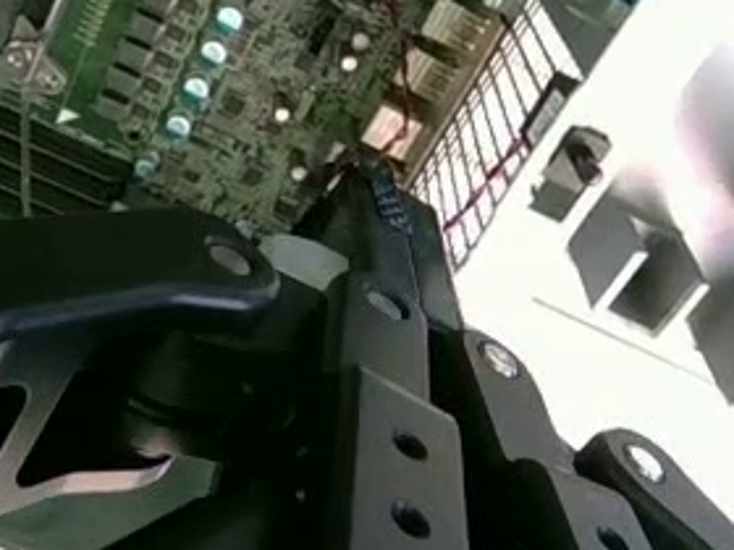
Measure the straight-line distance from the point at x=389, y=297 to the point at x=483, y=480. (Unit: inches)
1.1 inches.

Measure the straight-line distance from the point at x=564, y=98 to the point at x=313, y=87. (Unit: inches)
6.3 inches.

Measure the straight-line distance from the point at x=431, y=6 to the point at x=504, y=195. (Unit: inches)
5.7 inches.

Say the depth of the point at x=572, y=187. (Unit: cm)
20.4 centimetres.

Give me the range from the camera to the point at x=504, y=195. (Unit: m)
0.207 metres.

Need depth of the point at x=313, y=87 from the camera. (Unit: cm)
34.9 centimetres.

